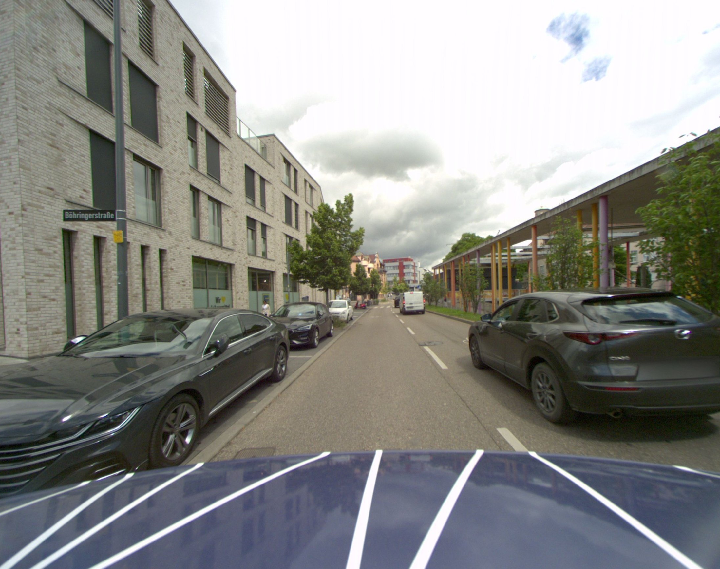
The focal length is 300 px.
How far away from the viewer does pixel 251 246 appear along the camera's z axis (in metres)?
21.4

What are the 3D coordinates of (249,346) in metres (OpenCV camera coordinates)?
(-1.70, 0.98, 4.71)

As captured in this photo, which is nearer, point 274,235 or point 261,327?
point 261,327

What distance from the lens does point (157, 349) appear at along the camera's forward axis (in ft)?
15.3

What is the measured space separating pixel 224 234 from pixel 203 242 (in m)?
2.38

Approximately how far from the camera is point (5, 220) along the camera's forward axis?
326 inches

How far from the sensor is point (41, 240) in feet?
28.3

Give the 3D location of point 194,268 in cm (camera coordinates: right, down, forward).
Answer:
(-828, -76, 1566)

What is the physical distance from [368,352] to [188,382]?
628 cm

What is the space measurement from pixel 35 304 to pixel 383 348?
9.46m

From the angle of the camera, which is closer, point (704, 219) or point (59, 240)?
point (704, 219)

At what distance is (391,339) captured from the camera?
10.4 metres

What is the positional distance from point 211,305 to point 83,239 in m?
6.97

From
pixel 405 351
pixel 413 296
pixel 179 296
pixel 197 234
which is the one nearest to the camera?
pixel 405 351

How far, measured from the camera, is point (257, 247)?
21459 mm

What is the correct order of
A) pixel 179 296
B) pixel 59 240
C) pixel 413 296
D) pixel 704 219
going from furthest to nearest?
1. pixel 413 296
2. pixel 179 296
3. pixel 59 240
4. pixel 704 219

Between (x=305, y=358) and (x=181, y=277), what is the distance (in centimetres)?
871

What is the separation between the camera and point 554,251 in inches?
336

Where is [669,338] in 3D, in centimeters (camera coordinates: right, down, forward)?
(243, 42, 217)

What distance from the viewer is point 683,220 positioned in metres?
4.29

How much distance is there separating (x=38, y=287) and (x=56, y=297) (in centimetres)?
47

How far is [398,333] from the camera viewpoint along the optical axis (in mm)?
11895

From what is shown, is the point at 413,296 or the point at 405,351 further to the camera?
the point at 413,296
